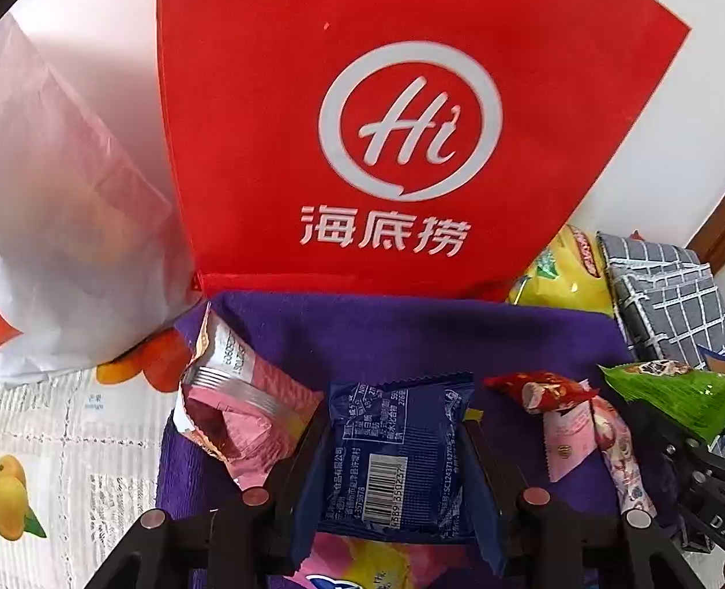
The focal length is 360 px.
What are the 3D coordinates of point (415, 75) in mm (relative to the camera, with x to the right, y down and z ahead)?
(20, -92, 127)

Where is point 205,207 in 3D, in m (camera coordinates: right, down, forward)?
(-0.082, -0.047, 0.169)

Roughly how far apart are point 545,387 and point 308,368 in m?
0.154

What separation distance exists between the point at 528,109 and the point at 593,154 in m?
0.050

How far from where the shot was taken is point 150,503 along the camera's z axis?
0.156 metres

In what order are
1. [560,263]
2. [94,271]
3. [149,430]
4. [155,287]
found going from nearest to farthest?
1. [94,271]
2. [149,430]
3. [155,287]
4. [560,263]

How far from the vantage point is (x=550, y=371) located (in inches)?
9.85

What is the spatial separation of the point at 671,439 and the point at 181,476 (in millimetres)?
245

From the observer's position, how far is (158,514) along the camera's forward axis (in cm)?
6.1

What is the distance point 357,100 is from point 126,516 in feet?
0.829

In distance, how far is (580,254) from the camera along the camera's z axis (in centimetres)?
29.9

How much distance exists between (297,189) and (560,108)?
135 millimetres

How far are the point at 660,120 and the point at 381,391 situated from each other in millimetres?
413

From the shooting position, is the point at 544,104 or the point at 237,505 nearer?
the point at 237,505

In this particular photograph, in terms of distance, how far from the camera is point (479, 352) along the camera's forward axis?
0.250 m

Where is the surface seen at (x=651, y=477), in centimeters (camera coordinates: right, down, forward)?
(22.2, 13.5, 17.7)

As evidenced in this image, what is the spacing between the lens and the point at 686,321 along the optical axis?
0.954 feet

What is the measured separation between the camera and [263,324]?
0.226m

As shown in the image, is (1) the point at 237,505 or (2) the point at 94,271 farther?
(2) the point at 94,271

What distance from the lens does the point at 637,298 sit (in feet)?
0.816

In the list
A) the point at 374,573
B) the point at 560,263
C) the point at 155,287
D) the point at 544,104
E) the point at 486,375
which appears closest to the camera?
the point at 374,573

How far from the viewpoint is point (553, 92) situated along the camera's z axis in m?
0.127

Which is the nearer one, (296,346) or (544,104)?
(544,104)
